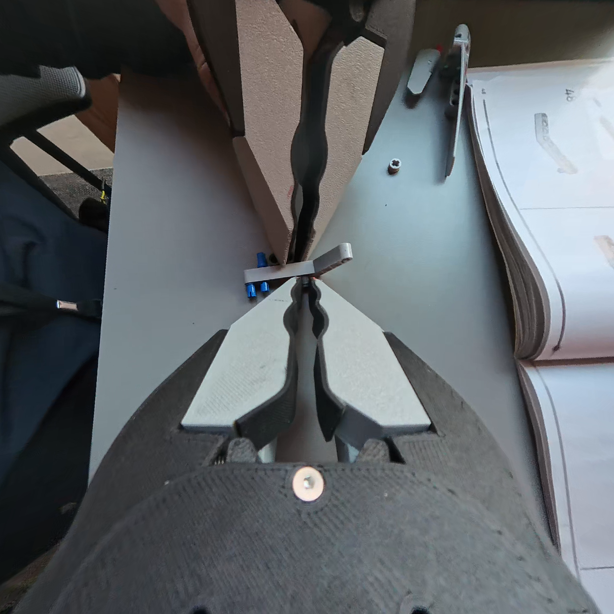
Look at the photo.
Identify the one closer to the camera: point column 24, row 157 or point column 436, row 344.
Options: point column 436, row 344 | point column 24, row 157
point column 436, row 344
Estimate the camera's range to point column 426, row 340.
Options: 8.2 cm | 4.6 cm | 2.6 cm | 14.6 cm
14.6 cm
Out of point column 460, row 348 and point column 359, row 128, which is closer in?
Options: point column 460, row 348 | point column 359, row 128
point column 359, row 128
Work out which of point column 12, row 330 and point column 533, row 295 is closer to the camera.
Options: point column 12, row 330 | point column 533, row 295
point column 533, row 295
